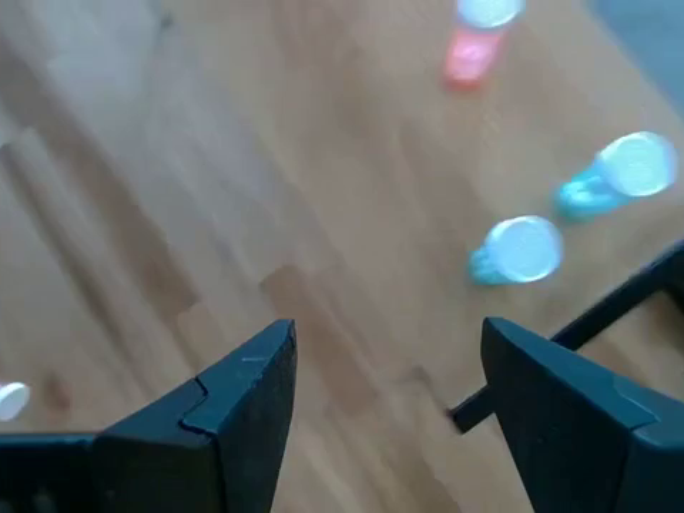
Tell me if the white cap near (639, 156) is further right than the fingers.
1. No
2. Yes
2

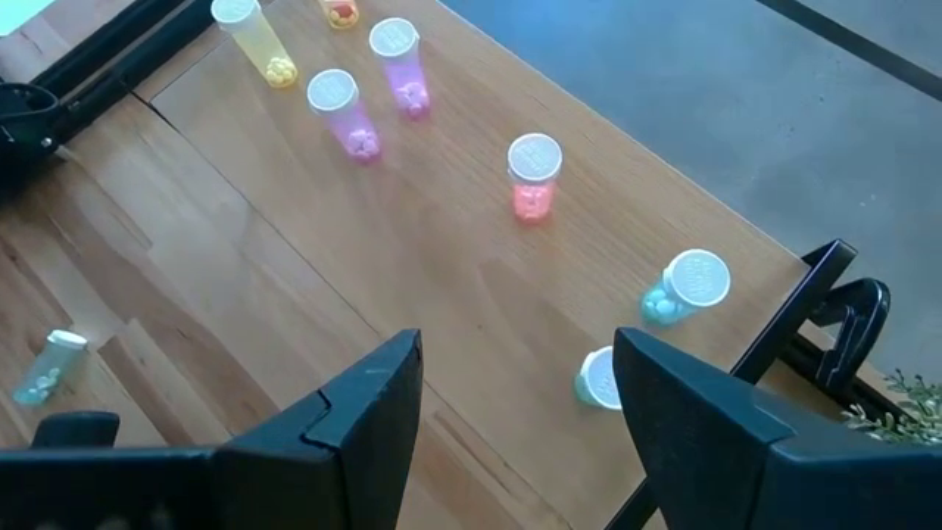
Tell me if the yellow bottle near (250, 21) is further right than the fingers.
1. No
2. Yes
1

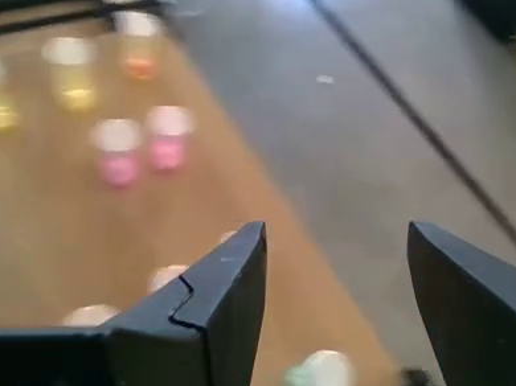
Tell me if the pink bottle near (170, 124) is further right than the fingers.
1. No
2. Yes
1

